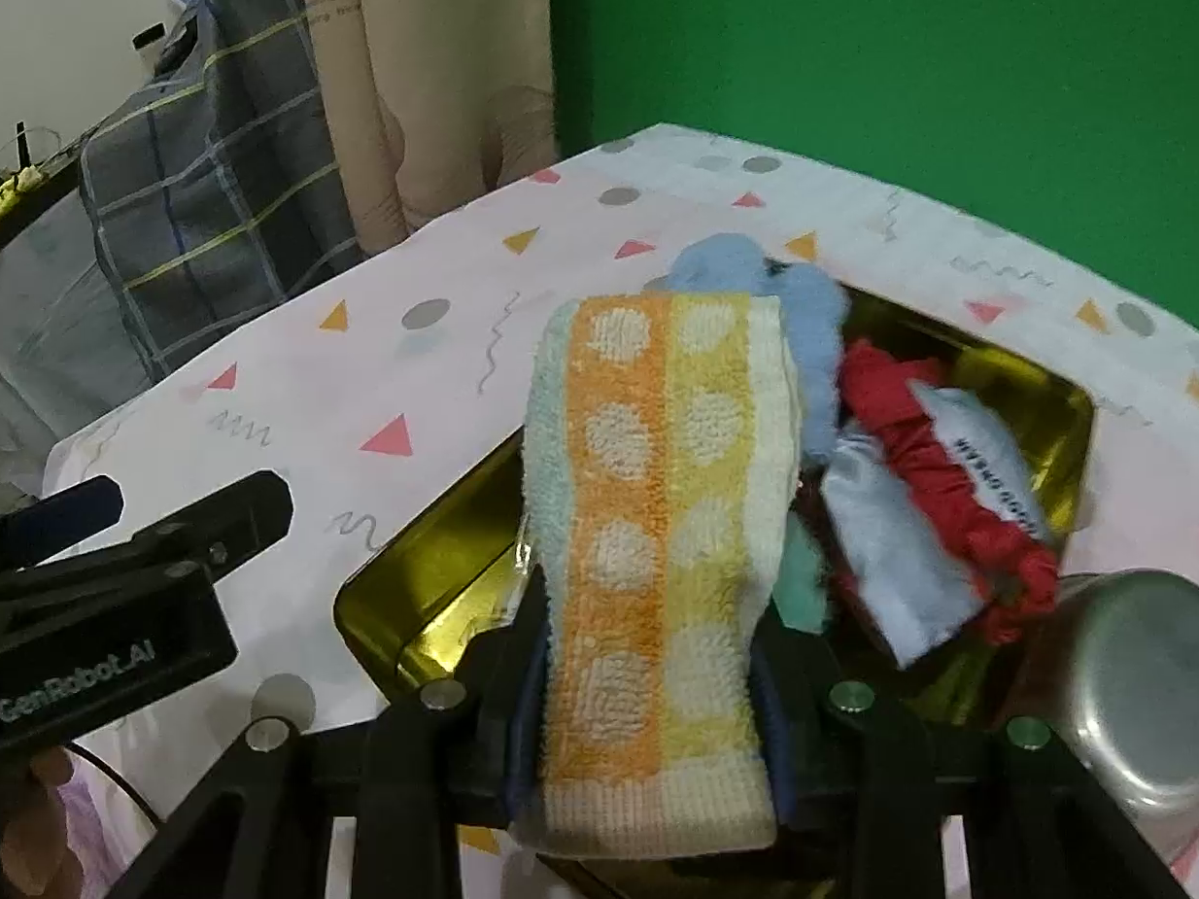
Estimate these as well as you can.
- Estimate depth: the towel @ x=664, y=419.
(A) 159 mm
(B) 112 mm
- (B)
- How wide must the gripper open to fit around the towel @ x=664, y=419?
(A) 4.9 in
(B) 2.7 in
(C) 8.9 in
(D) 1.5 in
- (D)
